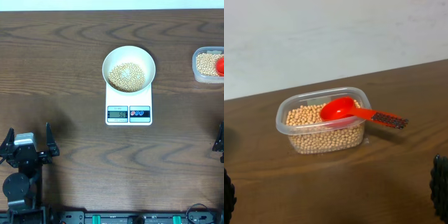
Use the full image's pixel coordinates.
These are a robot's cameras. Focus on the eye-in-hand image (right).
Q1. How far is the container near column 326, row 124 beyond where the jaws currently end, along the gripper axis? Round it.
A1. 8 inches

